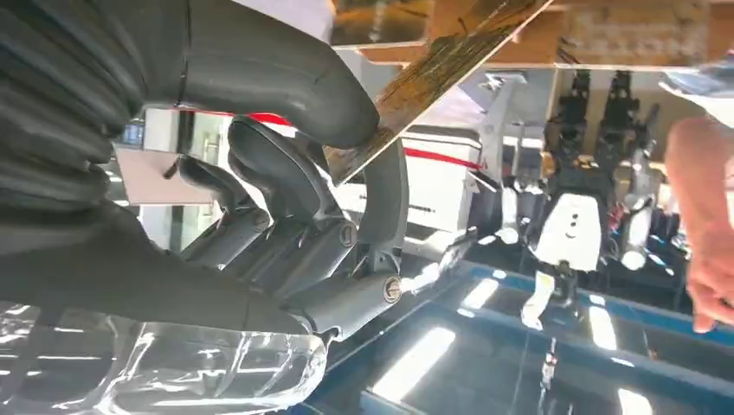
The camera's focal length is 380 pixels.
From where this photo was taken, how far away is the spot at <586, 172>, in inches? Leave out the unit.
74.1
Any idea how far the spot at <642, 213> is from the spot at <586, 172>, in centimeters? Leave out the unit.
37.4
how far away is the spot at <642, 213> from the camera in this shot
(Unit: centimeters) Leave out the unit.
190.7
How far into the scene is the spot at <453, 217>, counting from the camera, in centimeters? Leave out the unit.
761.3
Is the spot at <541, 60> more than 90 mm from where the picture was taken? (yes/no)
Yes
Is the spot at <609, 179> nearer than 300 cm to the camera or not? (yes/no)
Yes
